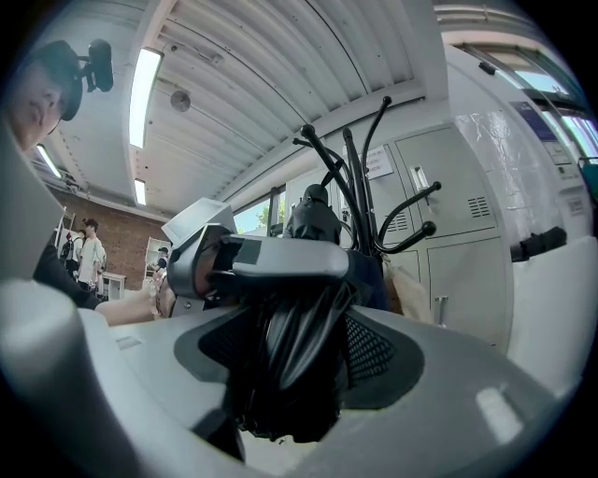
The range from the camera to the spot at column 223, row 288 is 10 cm.
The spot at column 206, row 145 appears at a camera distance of 151 cm.
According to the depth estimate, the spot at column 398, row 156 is 43 cm from the camera.
